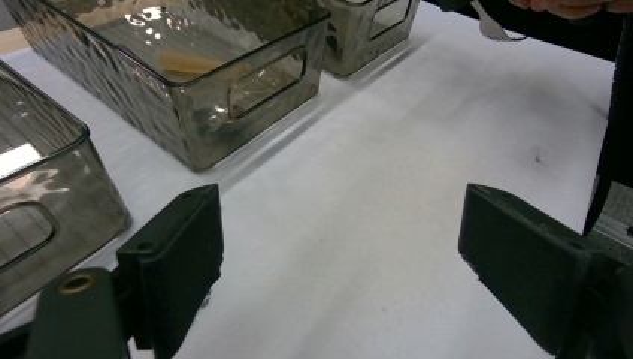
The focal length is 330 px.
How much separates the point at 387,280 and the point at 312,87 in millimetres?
185

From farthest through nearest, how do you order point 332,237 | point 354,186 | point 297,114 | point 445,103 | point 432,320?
point 445,103 → point 297,114 → point 354,186 → point 332,237 → point 432,320

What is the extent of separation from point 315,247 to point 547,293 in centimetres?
15.0

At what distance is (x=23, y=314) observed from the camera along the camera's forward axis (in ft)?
0.545

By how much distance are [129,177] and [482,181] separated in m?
0.272

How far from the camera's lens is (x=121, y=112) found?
0.263m

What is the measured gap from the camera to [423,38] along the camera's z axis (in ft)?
1.387

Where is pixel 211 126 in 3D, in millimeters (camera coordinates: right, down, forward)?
(-71, -36, 218)

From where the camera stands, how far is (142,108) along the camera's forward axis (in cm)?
22.9

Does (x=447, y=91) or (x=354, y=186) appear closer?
(x=354, y=186)

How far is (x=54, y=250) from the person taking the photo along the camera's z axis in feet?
0.546

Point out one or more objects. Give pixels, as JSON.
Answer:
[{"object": "metal tines", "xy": [493, 29]}]

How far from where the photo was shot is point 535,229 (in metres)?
0.072

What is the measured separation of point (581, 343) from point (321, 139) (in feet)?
0.745

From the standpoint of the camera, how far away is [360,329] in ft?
0.589

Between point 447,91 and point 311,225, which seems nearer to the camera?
point 311,225

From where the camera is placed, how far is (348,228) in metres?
0.222

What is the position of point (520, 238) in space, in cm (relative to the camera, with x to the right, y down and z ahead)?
(4.8, 1.4, 7.6)
